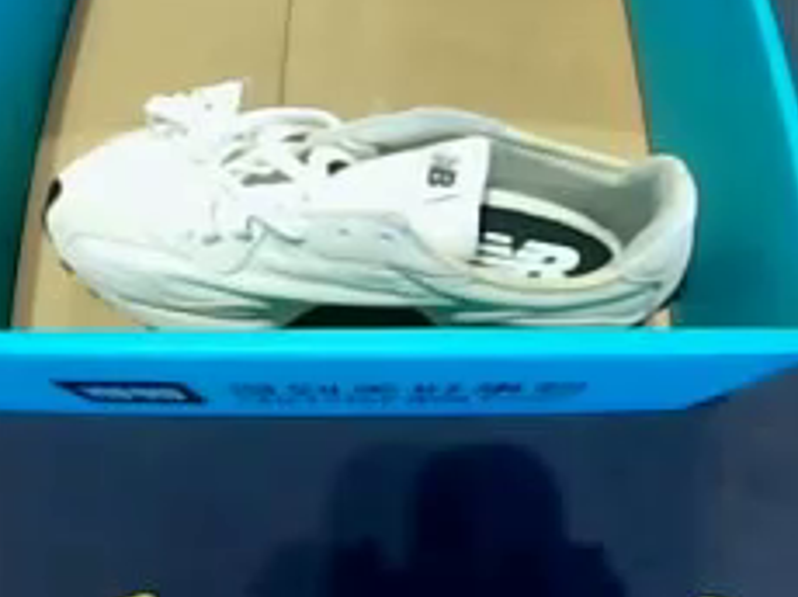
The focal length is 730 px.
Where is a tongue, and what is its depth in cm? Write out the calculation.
Pixel: (431, 185)
Opposite edges: (313, 197), (480, 197)
Span in the image = 480 - 313 = 167 px
Actual span ≈ 6.3 cm
Distance from the camera = focal length · actual span / span in the image = 730 · 6.3 / 167 = 27.5 cm
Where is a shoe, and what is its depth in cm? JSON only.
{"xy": [223, 213], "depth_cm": 27.8}
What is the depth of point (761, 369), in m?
0.265
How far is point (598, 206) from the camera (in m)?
0.313
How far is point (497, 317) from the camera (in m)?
0.286
